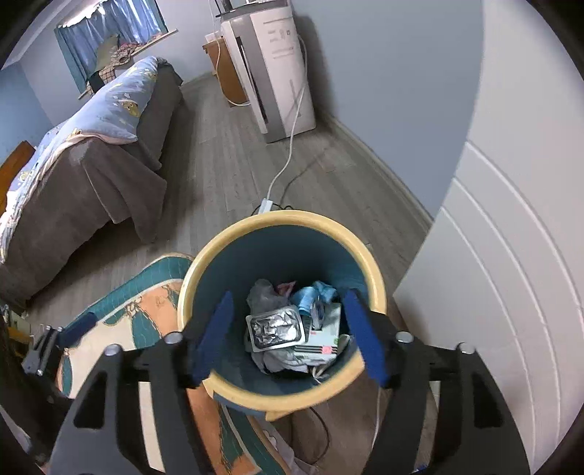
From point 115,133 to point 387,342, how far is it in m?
0.85

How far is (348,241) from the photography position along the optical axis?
0.27 meters

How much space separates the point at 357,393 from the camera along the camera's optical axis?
0.37 meters

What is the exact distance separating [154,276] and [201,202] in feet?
1.65

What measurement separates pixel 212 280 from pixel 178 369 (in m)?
0.27

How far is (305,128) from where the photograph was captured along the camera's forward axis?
2.886ft

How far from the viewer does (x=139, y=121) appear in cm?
74.6

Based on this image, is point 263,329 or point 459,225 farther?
point 263,329

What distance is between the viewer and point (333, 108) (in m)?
0.75

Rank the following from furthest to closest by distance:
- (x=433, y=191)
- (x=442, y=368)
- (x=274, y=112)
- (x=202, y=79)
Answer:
(x=202, y=79) > (x=274, y=112) > (x=433, y=191) > (x=442, y=368)

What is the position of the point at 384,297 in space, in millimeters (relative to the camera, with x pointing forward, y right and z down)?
(223, 104, 64)

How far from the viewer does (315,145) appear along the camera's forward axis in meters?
0.82

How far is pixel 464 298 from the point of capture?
198 millimetres

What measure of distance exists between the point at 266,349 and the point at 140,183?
0.72 meters

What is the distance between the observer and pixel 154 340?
0.27 metres

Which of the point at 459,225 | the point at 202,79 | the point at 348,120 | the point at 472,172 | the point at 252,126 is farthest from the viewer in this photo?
the point at 202,79

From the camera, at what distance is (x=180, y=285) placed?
1.097 feet

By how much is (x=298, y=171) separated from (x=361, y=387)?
2.212 ft

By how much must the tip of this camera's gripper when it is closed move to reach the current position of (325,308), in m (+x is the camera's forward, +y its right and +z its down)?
(0.262, 0.064, 0.090)

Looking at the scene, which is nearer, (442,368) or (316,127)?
(442,368)

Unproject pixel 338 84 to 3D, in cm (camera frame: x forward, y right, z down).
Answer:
(61.5, 16.4, -51.9)

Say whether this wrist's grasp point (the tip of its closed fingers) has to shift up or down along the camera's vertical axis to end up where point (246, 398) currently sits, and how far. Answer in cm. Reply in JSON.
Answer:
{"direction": "down", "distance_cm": 13.1}

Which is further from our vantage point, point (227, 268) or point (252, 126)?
point (252, 126)

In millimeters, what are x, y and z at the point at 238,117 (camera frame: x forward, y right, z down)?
(1150, -294, -710)

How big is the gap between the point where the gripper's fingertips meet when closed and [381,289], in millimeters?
143

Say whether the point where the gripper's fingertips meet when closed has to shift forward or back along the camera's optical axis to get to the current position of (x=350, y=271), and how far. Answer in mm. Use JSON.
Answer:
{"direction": "forward", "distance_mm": 172}

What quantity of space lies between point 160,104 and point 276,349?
4.805 ft
